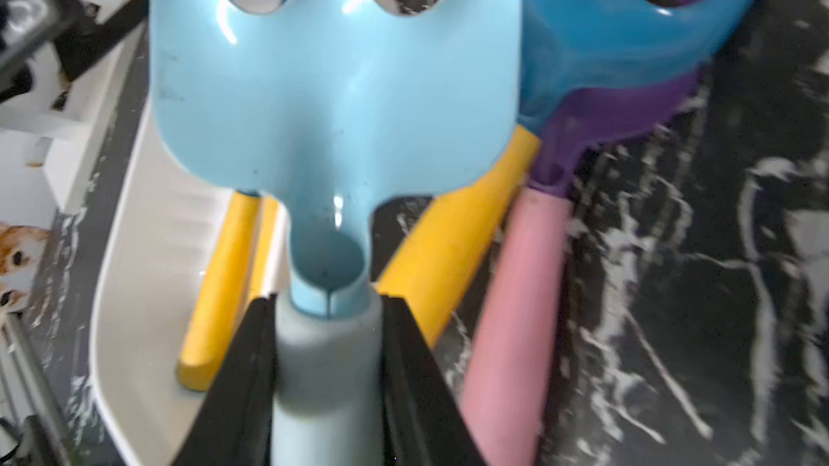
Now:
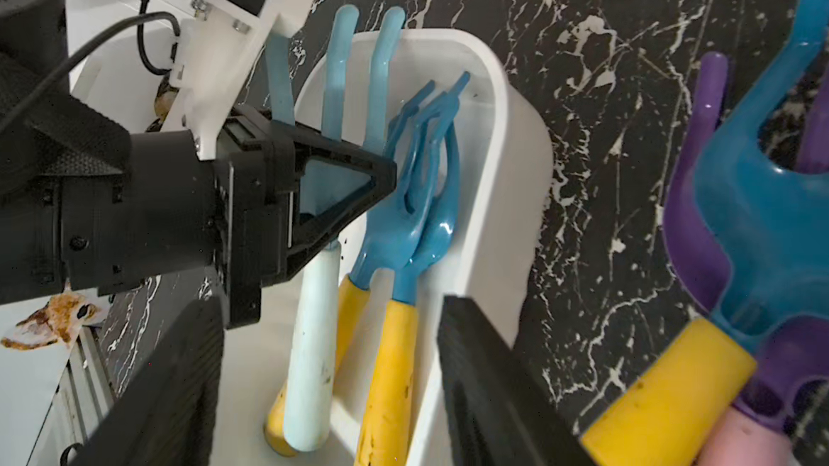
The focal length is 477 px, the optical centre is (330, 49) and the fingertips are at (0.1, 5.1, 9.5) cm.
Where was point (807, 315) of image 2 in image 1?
[578, 88]
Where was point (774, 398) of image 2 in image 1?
[557, 168]
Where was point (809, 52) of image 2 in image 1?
out of view
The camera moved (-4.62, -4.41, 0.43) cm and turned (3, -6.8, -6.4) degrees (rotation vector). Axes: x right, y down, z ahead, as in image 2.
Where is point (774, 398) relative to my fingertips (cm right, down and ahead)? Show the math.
In image 1: (557, 168)
Lens distortion: small, but non-square pixels can throw off triangulation
Depth by eye ~ 14.7 cm
Right of the camera ~ 13.8 cm
Down from the camera ~ 10.0 cm
Offset = (right, down, depth) - fingertips = (13.8, 10.0, 14.7) - (0.1, 5.1, 9.5) = (13.7, 4.9, 5.2) cm
Is that point where the fingertips would close? no
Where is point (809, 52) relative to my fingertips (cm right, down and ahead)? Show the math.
In image 1: out of view, so can't triangulate
Depth by eye ~ 17.9 cm
Right of the camera = (x - centre x) * depth / focal length = (809 - 330) * 17.9 / 477 = 18.0 cm
Down from the camera = (y - centre y) * depth / focal length = (52 - 49) * 17.9 / 477 = 0.1 cm
Offset = (right, down, depth) - fingertips = (18.0, 0.1, 17.9) - (0.1, 5.1, 9.5) = (17.9, -5.0, 8.4) cm
Is that point where the fingertips would close? no
